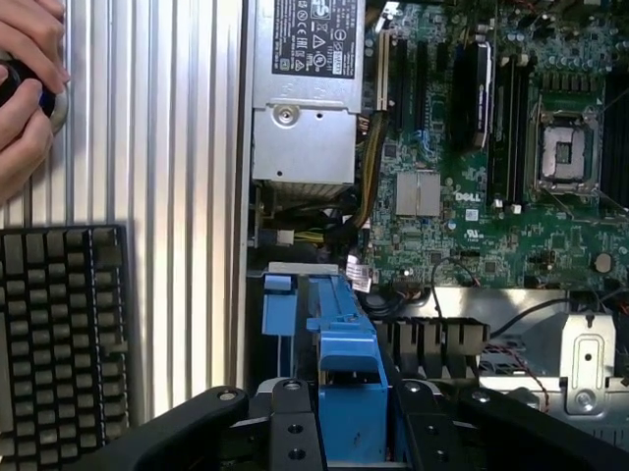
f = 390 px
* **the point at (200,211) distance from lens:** 40 centimeters
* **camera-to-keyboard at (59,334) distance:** 36 centimeters
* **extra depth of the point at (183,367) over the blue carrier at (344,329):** 27 centimeters
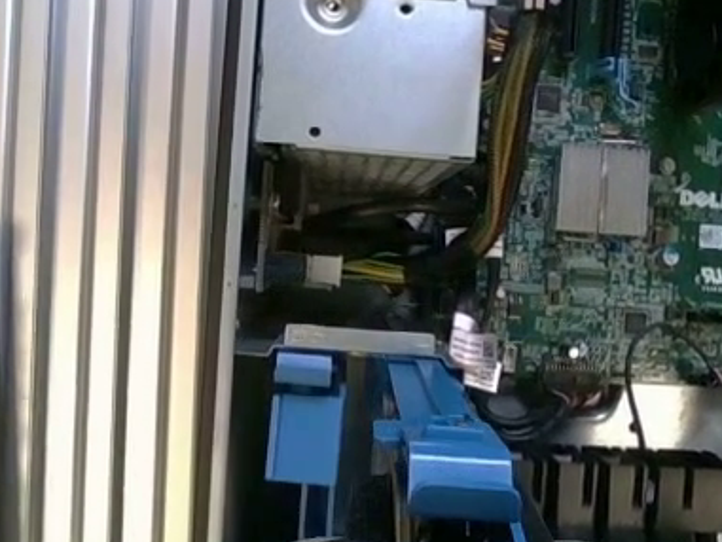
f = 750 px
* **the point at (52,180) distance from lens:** 38 centimeters
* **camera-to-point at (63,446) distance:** 38 centimeters
